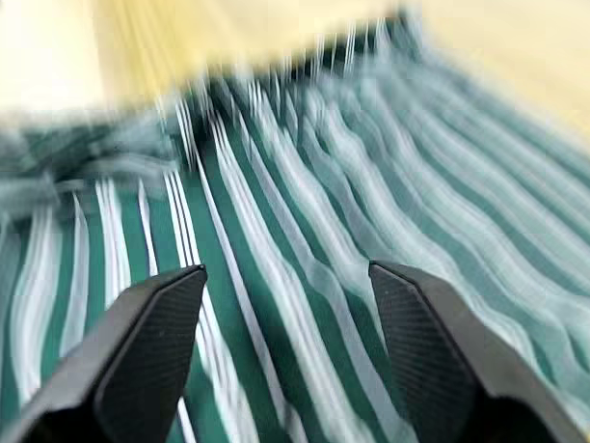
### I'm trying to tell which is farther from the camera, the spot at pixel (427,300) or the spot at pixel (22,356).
The spot at pixel (22,356)

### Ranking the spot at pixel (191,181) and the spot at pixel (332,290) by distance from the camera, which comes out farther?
The spot at pixel (191,181)

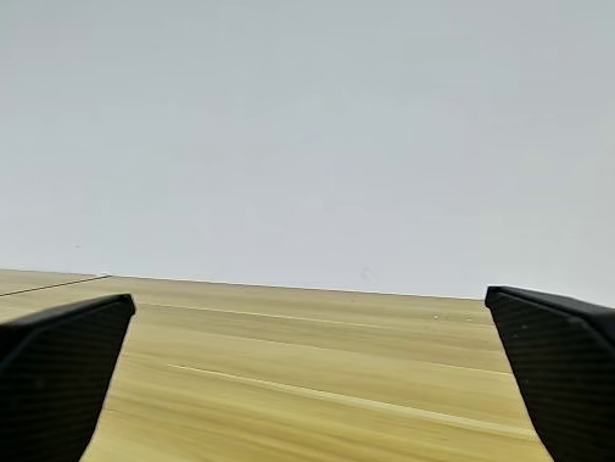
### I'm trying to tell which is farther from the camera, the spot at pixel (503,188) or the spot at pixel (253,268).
The spot at pixel (253,268)

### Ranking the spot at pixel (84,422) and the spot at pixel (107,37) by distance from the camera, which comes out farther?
The spot at pixel (107,37)

